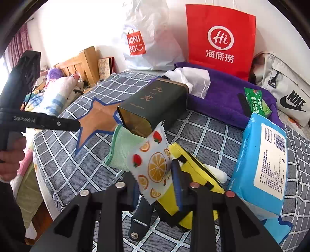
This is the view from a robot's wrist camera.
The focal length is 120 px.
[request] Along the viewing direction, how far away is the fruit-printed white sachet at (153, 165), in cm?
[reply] 9.9 cm
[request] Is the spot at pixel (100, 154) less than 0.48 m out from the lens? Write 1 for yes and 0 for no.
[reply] 1
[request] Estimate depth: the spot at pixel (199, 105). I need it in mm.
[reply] 236 mm
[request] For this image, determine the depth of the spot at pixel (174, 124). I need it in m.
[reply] 0.235 m
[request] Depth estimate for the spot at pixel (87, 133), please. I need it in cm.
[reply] 23.9 cm
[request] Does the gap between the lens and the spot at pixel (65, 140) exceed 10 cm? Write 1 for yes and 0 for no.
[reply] 1
